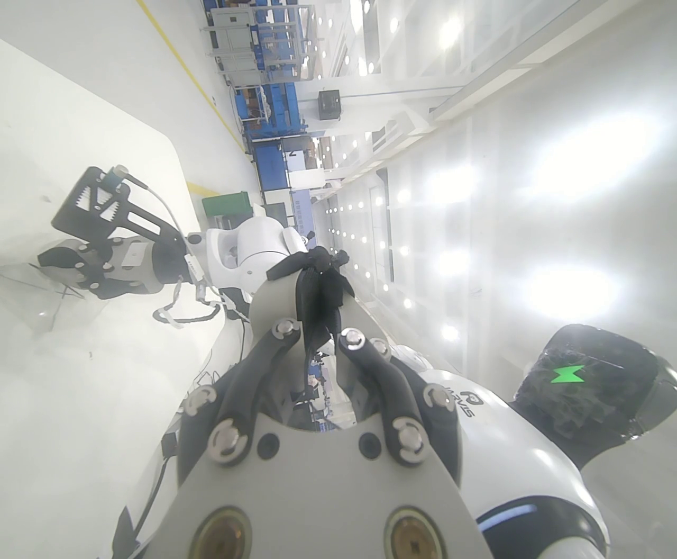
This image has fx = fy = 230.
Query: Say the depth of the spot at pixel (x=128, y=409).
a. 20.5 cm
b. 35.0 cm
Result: b
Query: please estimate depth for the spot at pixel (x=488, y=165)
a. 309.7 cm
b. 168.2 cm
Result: a
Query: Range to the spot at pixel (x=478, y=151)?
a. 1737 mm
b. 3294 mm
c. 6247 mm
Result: b
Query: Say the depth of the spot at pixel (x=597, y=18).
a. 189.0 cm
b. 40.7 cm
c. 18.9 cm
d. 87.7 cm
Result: a
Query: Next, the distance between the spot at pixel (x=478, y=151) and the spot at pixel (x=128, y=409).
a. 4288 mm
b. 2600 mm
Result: a
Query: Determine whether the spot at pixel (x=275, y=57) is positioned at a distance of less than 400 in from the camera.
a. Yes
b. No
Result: a
